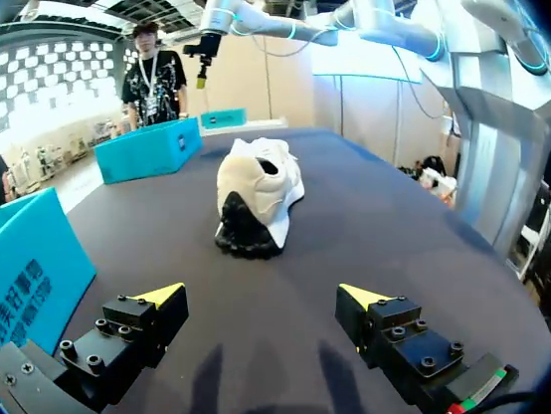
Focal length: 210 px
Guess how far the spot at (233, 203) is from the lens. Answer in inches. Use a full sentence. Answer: Measured from the camera, the spot at (233, 203) is 8.7 in away.
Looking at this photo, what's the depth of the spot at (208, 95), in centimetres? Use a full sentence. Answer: From the lens, the spot at (208, 95) is about 221.1 cm away.
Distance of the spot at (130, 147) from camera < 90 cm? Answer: Yes.
